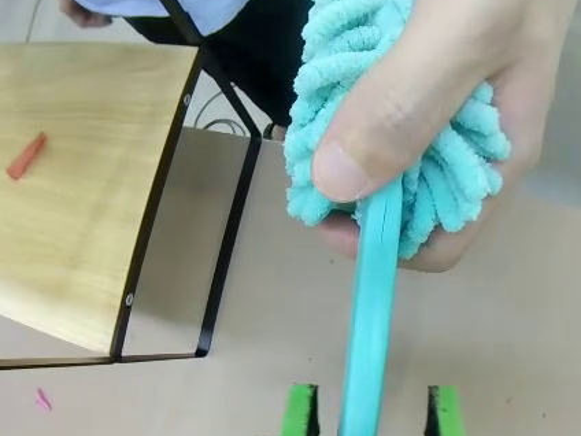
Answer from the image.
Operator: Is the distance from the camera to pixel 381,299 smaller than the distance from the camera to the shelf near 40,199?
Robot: Yes
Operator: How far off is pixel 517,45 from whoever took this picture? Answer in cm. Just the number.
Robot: 11
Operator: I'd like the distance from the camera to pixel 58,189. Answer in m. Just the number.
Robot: 0.32
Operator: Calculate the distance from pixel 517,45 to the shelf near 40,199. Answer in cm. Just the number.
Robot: 32
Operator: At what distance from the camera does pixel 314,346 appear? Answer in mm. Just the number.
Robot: 410
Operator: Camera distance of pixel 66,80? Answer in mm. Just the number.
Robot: 350
